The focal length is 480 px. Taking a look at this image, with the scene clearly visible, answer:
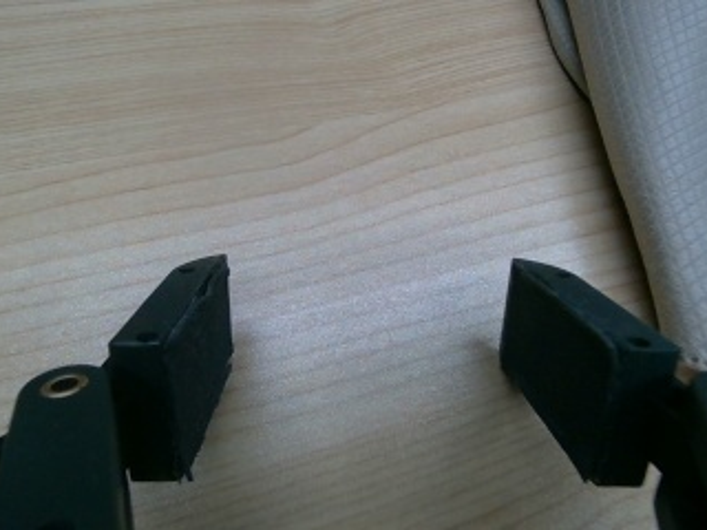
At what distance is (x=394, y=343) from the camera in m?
0.110

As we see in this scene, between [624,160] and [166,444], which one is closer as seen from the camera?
[166,444]

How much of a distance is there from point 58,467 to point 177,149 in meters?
0.105

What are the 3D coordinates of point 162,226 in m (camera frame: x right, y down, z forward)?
(-0.050, -0.010, 0.122)

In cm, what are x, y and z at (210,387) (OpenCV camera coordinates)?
(-2.4, 2.1, 8.0)

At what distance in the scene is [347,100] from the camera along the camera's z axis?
0.149 m

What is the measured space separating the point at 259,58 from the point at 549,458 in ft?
0.464

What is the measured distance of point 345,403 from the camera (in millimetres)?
102

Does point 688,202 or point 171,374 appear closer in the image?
point 171,374

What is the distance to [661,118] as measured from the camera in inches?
5.78

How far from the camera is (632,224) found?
129 millimetres

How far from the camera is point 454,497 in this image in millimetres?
94

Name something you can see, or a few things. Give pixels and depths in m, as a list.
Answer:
- cloth (701,166): 0.141 m

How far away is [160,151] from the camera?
5.31 inches

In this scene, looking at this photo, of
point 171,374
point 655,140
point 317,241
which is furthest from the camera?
point 655,140

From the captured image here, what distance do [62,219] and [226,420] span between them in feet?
0.232

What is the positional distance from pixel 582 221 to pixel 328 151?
0.233 ft

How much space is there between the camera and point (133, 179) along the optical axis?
129mm
